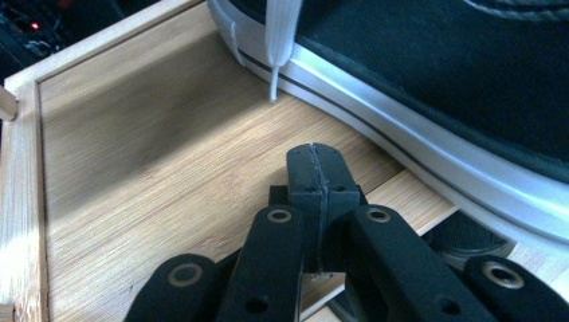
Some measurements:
what depth is pixel (34, 266) at
Answer in metres.
about 0.120 m
which one is more distant pixel (199, 192) or pixel (152, 81)
pixel (152, 81)
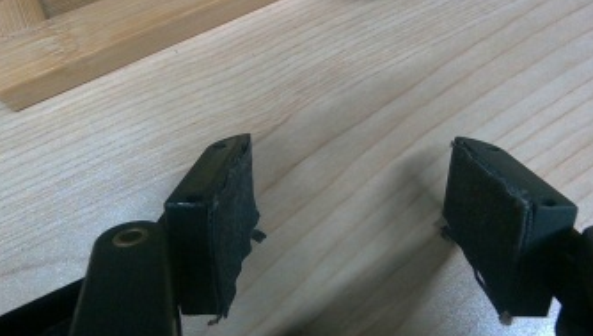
what depth is pixel (439, 130) at
Answer in metres.
about 0.117 m
which one is more distant pixel (114, 127) or pixel (238, 228)
pixel (114, 127)
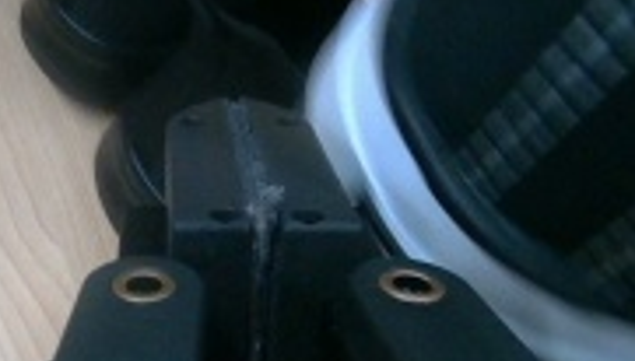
what depth is pixel (36, 226) at
Answer in metres.
about 0.304 m
which one is more distant pixel (103, 236) or pixel (447, 141)
pixel (103, 236)
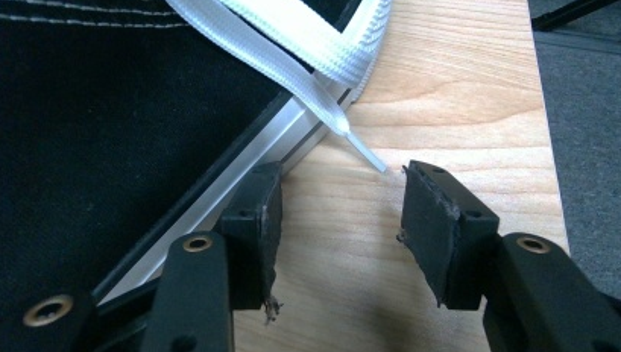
what depth is pixel (334, 32) at
Answer in metres.
about 0.075 m
which one is more distant pixel (614, 199) or pixel (612, 88)
pixel (612, 88)
